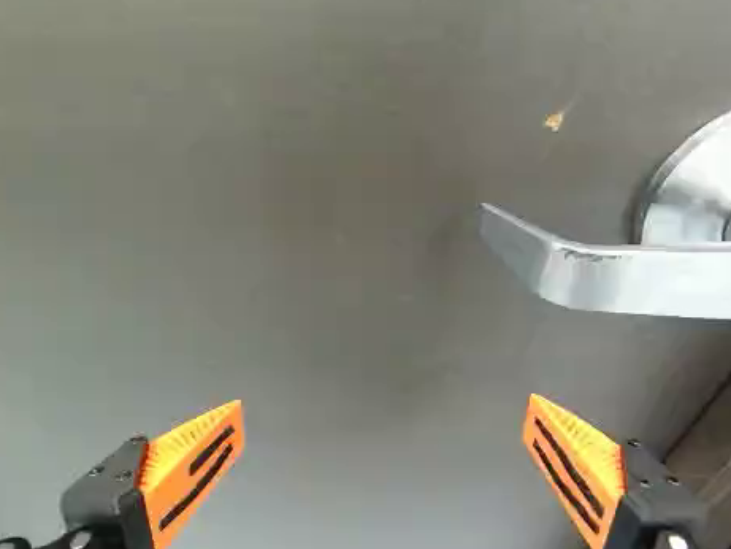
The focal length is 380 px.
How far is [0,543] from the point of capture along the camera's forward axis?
96 mm

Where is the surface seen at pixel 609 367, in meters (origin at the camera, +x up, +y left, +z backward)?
(-0.058, -0.154, -0.229)

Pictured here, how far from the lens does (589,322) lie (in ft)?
0.701

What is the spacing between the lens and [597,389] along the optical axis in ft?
0.784

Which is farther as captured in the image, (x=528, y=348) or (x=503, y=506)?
(x=503, y=506)

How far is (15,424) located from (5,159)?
239 millimetres

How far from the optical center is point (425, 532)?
1.142 ft

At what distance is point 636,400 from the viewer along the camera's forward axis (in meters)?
0.242

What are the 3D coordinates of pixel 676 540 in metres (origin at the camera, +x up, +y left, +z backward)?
(-0.076, -0.089, -0.096)

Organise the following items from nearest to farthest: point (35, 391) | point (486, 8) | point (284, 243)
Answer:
1. point (486, 8)
2. point (284, 243)
3. point (35, 391)

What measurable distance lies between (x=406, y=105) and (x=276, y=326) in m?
0.138

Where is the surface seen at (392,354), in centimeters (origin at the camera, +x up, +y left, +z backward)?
(-5.1, -1.7, -23.3)

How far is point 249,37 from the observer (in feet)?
0.519

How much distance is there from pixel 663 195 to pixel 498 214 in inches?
3.12

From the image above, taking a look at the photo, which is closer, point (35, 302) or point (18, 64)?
point (18, 64)

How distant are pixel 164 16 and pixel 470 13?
115 mm

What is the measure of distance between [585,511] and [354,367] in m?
0.149

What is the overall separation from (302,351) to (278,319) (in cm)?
2.7

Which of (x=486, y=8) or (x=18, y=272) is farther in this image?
(x=18, y=272)

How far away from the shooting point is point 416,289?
209mm

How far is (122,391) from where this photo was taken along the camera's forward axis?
267 mm

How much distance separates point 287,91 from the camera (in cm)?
16.6

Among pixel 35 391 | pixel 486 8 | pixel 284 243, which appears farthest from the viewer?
pixel 35 391
